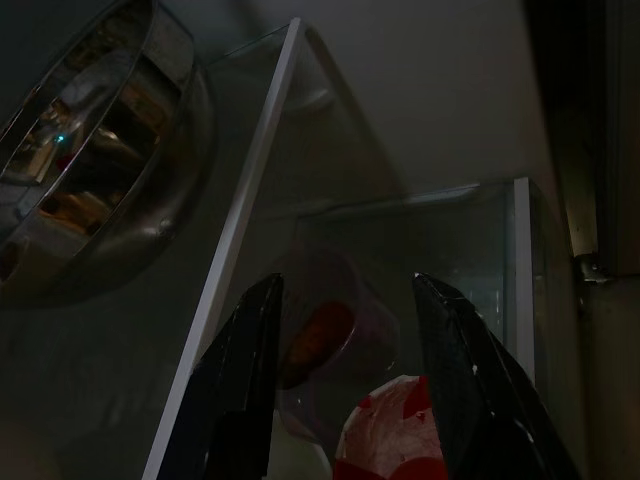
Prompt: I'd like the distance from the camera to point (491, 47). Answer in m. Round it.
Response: 0.29 meters

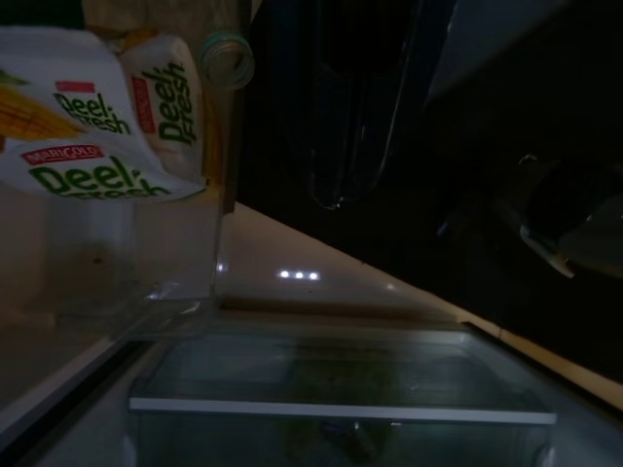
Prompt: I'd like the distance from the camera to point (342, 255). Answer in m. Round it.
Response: 0.72 meters

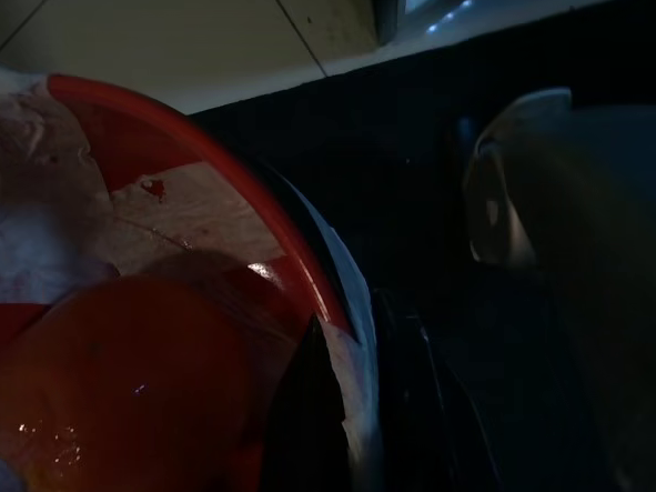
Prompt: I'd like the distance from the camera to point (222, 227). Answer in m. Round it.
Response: 0.12 meters

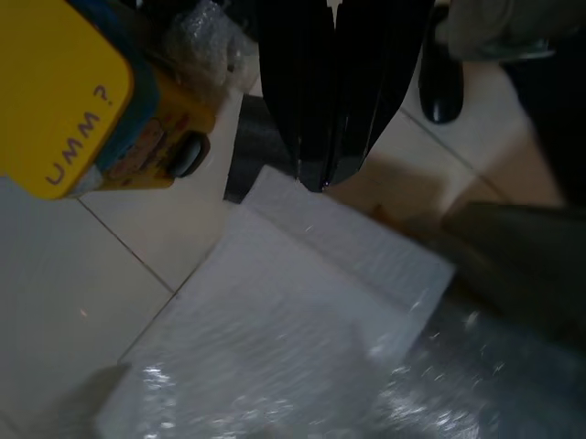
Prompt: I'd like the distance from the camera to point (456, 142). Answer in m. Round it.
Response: 0.65 meters

